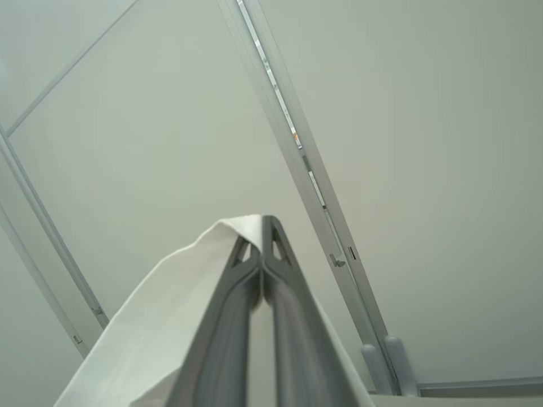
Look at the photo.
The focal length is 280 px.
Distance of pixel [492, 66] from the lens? 45.5 centimetres
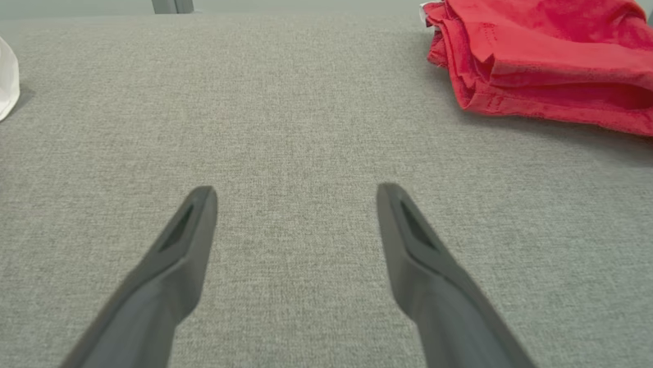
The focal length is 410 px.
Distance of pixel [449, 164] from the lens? 23.0 centimetres
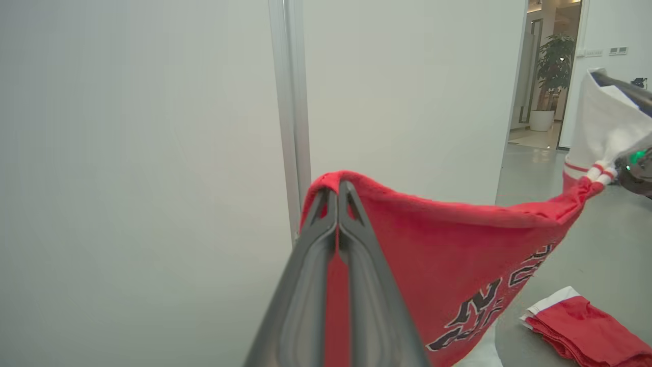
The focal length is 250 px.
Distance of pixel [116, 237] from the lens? 42.0 centimetres
